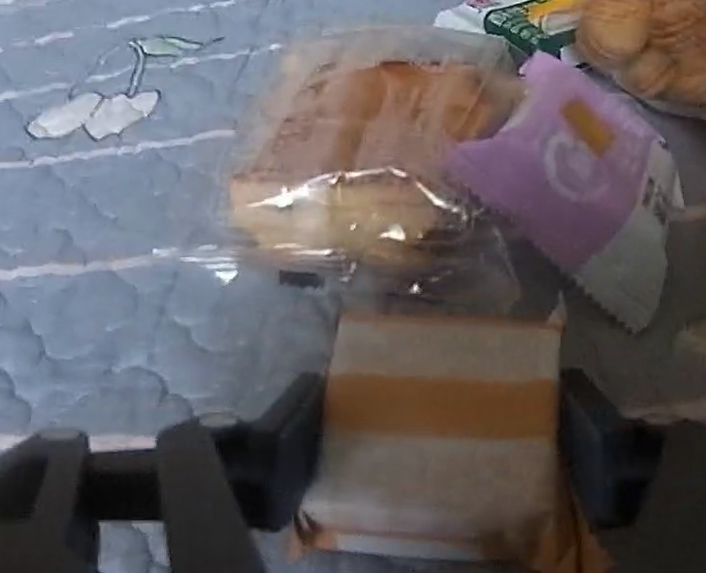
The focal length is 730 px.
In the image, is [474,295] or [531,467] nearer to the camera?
[531,467]

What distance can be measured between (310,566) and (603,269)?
0.294 feet

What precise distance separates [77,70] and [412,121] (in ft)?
0.729

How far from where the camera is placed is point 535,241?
0.523 feet

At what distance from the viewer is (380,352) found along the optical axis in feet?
0.428

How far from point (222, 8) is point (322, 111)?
19.4 cm

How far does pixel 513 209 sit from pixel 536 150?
14 mm

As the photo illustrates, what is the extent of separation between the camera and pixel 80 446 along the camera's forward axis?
0.093 metres

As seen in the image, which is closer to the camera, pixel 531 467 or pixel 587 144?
pixel 531 467

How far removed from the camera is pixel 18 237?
9.29 inches

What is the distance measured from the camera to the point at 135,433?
0.168 metres

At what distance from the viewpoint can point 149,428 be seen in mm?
169

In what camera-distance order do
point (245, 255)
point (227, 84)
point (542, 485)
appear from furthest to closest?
point (227, 84) > point (245, 255) > point (542, 485)

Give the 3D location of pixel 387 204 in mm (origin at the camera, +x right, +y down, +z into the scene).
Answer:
(8, -19, 167)

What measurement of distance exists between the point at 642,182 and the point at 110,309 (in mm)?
147

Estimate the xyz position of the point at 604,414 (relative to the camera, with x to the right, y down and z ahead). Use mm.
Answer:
(39, 20, 108)

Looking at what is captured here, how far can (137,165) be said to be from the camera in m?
0.254

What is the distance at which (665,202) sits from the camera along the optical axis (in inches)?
6.47

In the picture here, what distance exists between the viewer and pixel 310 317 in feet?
0.610

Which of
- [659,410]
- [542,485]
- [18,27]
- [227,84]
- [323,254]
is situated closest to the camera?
[542,485]

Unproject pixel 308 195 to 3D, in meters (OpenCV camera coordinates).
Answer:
(-0.011, -0.021, 0.173)

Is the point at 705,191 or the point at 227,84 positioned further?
the point at 227,84

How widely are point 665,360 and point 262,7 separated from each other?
0.267 metres
